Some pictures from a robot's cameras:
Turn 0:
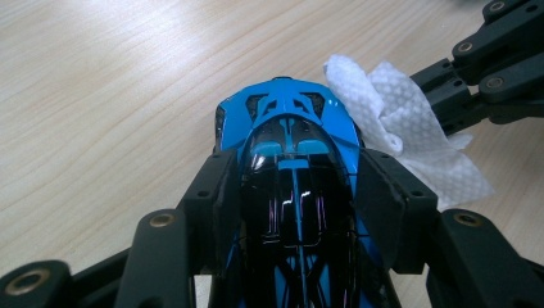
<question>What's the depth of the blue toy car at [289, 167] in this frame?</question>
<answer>9.1 cm</answer>
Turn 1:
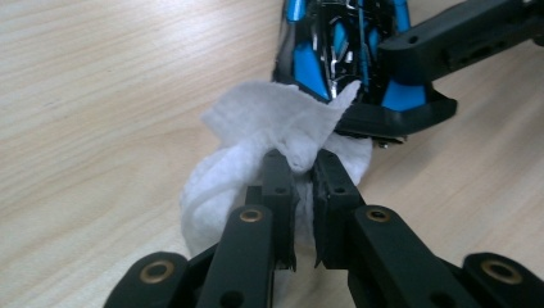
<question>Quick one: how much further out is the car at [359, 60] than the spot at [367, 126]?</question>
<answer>2.4 cm</answer>
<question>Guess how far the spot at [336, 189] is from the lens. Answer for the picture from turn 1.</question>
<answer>7.2 cm</answer>
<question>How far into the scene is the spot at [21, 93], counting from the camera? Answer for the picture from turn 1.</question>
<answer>12.5 cm</answer>
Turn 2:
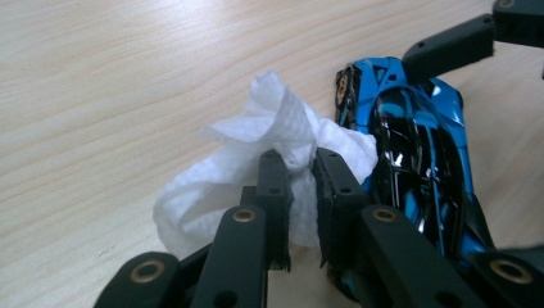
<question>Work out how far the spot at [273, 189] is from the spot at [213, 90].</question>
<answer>10.5 cm</answer>
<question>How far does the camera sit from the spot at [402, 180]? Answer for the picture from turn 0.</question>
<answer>7.3 cm</answer>
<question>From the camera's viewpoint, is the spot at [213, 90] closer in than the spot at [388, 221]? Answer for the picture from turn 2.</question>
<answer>nope</answer>
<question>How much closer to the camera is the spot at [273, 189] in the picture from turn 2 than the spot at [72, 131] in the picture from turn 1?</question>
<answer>4.4 cm</answer>
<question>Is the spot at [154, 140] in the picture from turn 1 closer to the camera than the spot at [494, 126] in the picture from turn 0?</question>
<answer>yep</answer>
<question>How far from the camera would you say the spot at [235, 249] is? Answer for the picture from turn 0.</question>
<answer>8.4 cm</answer>
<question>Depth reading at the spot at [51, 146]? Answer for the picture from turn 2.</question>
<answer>13.3 cm</answer>
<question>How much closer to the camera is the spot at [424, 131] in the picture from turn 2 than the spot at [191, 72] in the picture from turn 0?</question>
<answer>4.7 cm</answer>
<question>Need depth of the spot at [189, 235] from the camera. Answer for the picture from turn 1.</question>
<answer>9.1 cm</answer>
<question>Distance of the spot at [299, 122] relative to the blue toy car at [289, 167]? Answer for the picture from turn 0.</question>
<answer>3.1 cm</answer>
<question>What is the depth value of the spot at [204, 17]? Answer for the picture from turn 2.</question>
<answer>18.7 cm</answer>
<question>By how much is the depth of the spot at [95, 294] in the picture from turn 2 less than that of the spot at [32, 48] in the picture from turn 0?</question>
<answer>7.4 cm</answer>
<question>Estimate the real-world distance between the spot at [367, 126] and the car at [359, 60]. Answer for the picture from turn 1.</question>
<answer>3.8 cm</answer>
